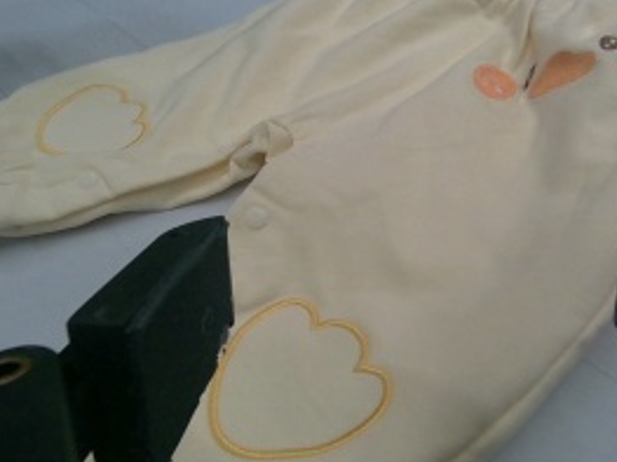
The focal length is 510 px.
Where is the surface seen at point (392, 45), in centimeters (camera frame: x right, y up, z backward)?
(5.2, 11.5, -30.7)

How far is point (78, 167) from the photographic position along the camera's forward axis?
10.15 inches

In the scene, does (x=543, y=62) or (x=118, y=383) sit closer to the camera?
(x=118, y=383)

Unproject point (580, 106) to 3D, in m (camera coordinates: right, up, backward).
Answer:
(0.123, 0.056, -0.215)

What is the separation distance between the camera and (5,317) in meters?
0.230

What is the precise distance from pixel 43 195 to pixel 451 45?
23.6 centimetres

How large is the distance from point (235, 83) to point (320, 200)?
117 mm

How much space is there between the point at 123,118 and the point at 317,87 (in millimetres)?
108

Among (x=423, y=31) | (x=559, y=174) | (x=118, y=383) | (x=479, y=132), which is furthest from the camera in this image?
(x=423, y=31)

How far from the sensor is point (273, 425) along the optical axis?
0.163 metres

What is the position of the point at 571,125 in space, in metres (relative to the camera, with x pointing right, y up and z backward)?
(0.117, 0.047, -0.213)

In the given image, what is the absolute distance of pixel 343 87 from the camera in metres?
0.287

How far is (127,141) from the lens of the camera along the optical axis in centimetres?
27.9

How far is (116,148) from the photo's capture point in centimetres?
27.6

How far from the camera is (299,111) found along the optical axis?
10.26 inches

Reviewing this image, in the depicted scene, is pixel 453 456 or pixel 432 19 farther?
pixel 432 19

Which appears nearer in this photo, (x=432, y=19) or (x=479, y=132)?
(x=479, y=132)

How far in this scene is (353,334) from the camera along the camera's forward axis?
184 mm

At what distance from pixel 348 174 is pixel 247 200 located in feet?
0.145

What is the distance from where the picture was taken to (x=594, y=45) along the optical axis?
229 mm

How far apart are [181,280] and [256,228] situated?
132 mm

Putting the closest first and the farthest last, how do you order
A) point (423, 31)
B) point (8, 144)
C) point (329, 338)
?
point (329, 338), point (8, 144), point (423, 31)

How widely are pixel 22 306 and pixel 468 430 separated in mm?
189
